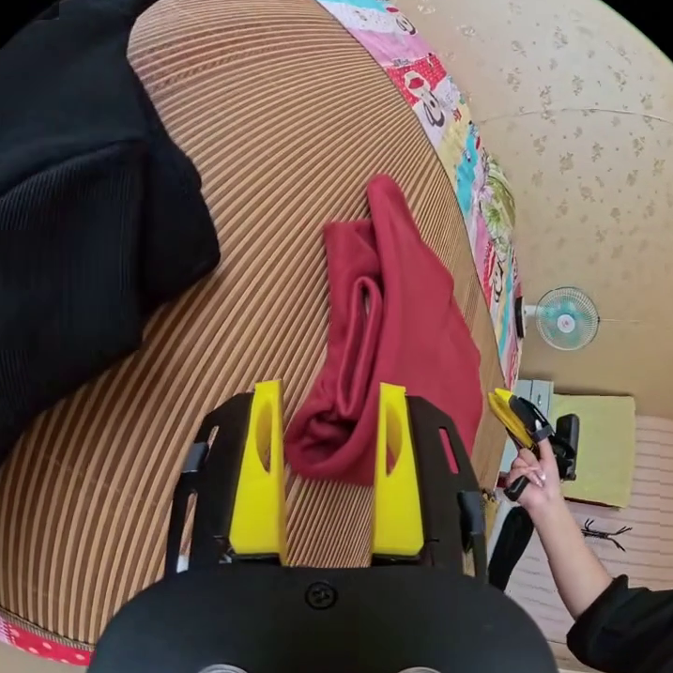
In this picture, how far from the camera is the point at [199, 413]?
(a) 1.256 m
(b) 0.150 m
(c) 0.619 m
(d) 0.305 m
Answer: b
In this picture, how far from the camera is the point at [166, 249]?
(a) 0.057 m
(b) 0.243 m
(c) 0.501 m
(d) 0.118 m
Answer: d
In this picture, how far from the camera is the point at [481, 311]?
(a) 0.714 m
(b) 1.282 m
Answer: a
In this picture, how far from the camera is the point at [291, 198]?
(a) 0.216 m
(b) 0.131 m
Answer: a
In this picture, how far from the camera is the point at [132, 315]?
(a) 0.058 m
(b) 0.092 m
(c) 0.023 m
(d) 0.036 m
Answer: b
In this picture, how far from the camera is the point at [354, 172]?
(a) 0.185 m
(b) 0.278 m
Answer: b
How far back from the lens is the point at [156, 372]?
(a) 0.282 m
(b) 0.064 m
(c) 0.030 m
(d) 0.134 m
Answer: d
